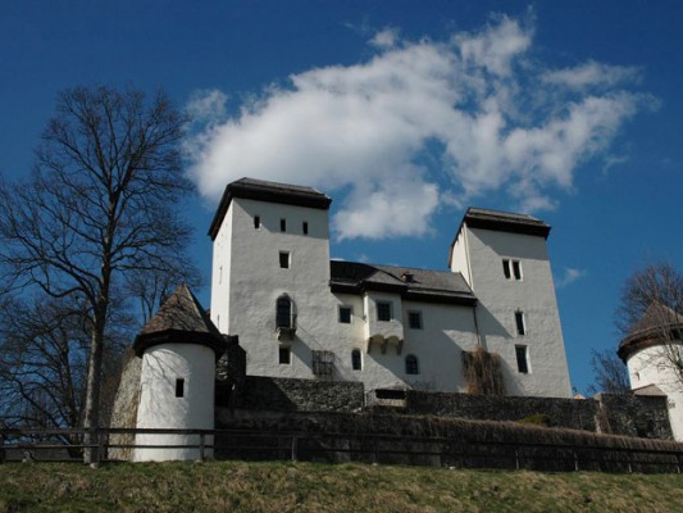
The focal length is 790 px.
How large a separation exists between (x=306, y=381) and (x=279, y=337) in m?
4.45

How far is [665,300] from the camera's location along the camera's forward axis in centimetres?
3308

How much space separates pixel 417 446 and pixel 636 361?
55.2ft

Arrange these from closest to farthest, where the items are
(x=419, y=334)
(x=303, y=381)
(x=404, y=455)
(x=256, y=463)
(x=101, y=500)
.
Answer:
(x=101, y=500)
(x=256, y=463)
(x=404, y=455)
(x=303, y=381)
(x=419, y=334)

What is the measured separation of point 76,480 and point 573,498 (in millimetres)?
13690

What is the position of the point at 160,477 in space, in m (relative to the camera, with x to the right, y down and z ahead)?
(-4.38, 5.36, 19.19)

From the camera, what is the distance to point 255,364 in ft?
115

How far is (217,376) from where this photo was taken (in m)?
29.0

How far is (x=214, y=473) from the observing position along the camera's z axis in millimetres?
19854

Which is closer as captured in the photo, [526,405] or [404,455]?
[404,455]

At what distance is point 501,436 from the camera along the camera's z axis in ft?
96.6

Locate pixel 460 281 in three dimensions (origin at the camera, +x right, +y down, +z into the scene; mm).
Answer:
(6309, 1324, 41585)

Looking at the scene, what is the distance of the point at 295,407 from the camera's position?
101 feet

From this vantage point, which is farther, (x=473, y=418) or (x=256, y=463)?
(x=473, y=418)

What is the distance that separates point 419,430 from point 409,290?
11.9m

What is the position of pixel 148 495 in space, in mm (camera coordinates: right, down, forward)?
(-4405, 5443, 18015)

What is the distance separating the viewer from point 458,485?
72.1ft

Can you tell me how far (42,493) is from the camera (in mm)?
17411

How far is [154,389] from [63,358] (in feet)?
37.7

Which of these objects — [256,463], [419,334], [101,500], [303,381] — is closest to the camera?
[101,500]

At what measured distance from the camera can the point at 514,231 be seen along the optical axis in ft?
141

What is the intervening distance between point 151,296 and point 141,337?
54.6ft

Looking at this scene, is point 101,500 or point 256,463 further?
point 256,463
